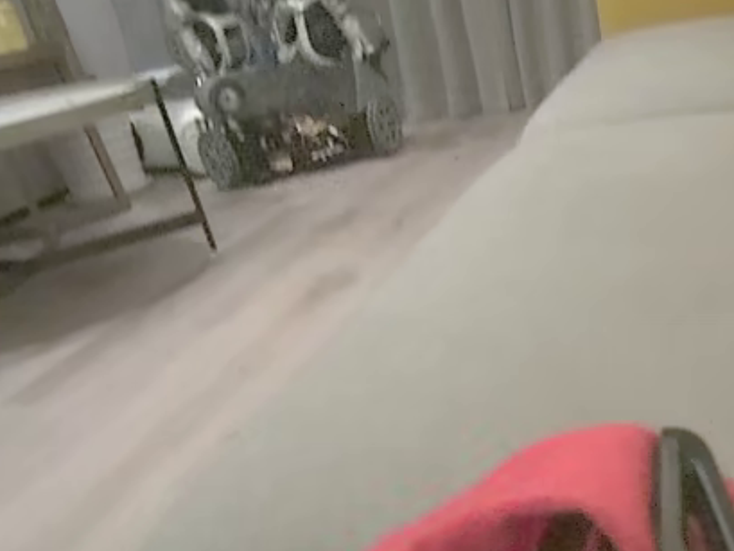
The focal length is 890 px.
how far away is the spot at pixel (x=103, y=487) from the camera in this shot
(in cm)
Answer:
149.3 cm, roughly.
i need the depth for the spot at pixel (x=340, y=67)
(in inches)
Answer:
That's 136.2 in.
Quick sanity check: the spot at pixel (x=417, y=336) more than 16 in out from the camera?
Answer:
Yep
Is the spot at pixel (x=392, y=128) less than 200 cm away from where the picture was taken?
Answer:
Nope
